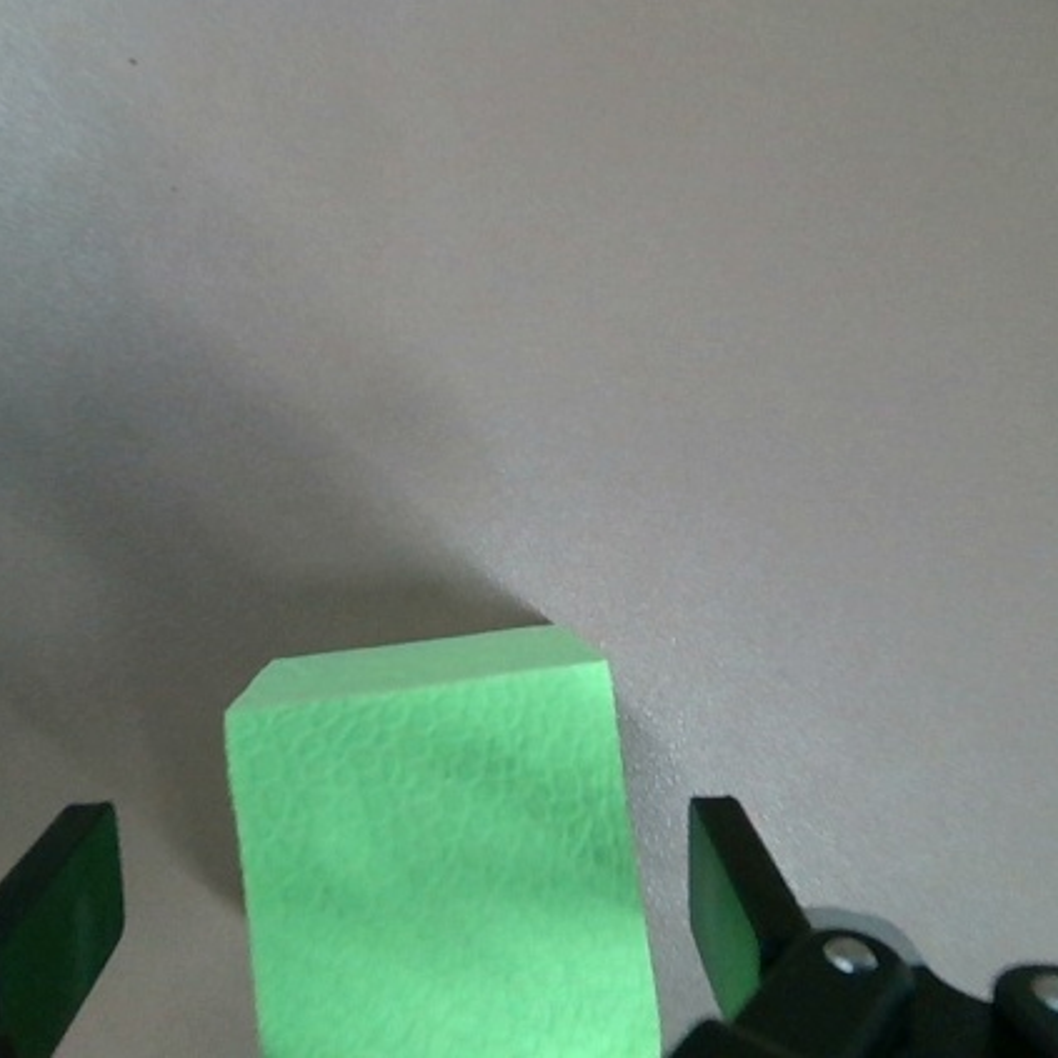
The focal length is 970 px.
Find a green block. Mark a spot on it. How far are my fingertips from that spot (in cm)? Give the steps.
Where the fingertips would meet: pixel (406, 814), depth ≈ 16.4 cm
Green block: pixel (428, 794), depth ≈ 14.2 cm
Ahead = object depth − fingertip depth = 14.2 − 16.4 = -2.2 cm
Right of the fingertips ≈ 0.5 cm
Down from the fingertips ≈ -1.1 cm
Distance = √(ahead² + right² + down²) = √((-2.2)² + 0.5² + (-1.1)²) = 2.5 cm
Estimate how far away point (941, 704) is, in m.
0.212
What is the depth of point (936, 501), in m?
0.216
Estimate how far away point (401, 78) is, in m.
0.212
